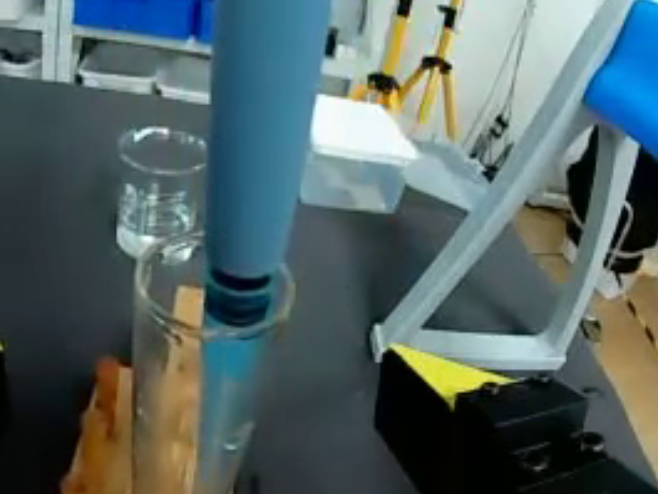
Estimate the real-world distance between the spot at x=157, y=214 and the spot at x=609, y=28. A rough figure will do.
The Euclidean distance from the spot at x=157, y=214 to the spot at x=609, y=28 measures 31 cm.

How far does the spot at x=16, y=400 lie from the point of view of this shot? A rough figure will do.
Along the camera's viewing axis, the spot at x=16, y=400 is 24 cm out.

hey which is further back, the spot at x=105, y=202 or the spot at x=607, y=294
Of the spot at x=105, y=202 and the spot at x=607, y=294, the one sitting further away is the spot at x=607, y=294.

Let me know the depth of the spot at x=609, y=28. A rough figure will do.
The z-distance from the camera to the spot at x=609, y=28 is 24 cm.

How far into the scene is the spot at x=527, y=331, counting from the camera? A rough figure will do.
The depth at the spot at x=527, y=331 is 42 cm.

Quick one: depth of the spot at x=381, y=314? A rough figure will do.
The spot at x=381, y=314 sits 40 cm from the camera.

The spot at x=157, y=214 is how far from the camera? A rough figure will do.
The depth at the spot at x=157, y=214 is 34 cm.

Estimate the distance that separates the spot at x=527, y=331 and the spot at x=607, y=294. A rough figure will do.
The distance separating the spot at x=527, y=331 and the spot at x=607, y=294 is roughly 197 cm.

